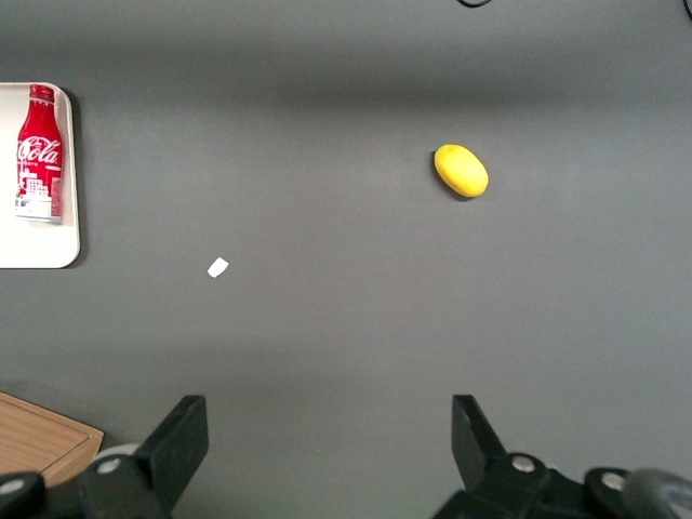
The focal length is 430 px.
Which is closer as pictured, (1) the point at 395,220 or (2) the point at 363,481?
(1) the point at 395,220

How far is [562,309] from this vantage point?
60.5 centimetres

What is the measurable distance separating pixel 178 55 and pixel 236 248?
0.257 meters

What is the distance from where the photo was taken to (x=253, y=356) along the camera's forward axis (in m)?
0.603

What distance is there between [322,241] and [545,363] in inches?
14.23

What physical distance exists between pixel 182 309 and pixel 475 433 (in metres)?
0.544

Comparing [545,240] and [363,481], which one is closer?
[545,240]

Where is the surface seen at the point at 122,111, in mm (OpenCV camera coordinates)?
(-300, -189, 563)

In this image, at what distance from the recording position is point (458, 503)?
86 mm

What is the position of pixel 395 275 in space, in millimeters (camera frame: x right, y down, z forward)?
(58, 26, 592)

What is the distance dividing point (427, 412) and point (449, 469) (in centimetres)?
11.2

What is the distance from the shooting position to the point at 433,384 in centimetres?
61.5

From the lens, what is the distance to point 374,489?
2.092 feet

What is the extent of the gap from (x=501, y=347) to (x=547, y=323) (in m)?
0.073

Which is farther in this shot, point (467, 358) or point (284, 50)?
point (467, 358)

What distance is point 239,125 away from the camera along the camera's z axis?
566 mm

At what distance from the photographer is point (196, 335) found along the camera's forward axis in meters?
0.597

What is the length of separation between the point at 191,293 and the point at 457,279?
0.367m

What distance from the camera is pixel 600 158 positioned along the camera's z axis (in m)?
0.581

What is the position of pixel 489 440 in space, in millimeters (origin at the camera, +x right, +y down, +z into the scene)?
(37, 49, 115)

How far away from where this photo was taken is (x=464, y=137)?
57.4cm
